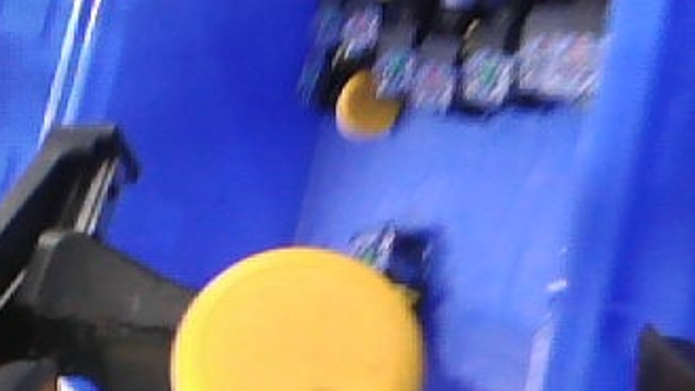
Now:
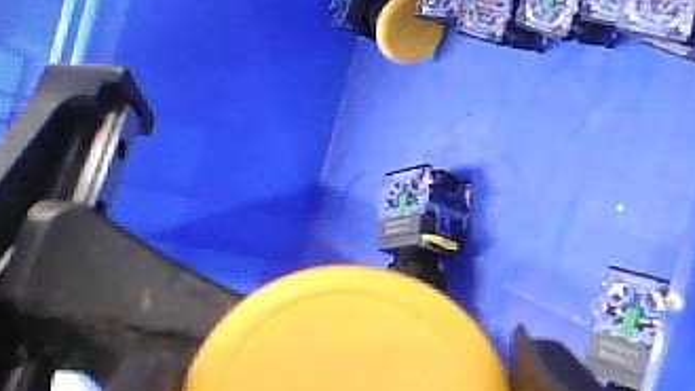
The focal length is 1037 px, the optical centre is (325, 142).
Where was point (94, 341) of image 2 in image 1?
[95, 336]
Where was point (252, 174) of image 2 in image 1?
[229, 246]
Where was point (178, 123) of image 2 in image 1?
[159, 200]
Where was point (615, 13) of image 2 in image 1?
[541, 81]
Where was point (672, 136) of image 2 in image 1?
hidden
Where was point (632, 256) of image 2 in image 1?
hidden
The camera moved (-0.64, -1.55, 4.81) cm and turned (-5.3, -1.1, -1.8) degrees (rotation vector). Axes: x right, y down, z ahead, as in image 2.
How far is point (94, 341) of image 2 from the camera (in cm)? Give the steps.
Same point in image 1: (95, 336)
Lens distortion: small
Corrected for the turn = (95, 336) rotated by (5.3, 1.1, 1.8) degrees = (114, 231)
Shift in y = 231 - 341 = -110 px
Pixels from centre = 231 - 142 = 89 px
Depth = (focal length · move down - pixels from centre · move ahead) / shift = (1037 · (-1.55) - 89 · 4.81) / (-110) = (-1607.35 - 428.09) / (-110) = -2035.44 / (-110) = 18.5 cm
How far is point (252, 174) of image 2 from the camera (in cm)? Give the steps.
Same point in image 1: (229, 246)
Lens distortion: small
Corrected for the turn = (229, 246) rotated by (5.3, 1.1, 1.8) degrees = (248, 147)
Shift in y = 147 - 174 = -27 px
Pixels from centre = 147 - 142 = 5 px
Depth = (focal length · move down - pixels from centre · move ahead) / shift = (1037 · (-1.55) - 5 · 4.81) / (-27) = (-1607.35 - 24.05) / (-27) = -1631.4 / (-27) = 60.4 cm
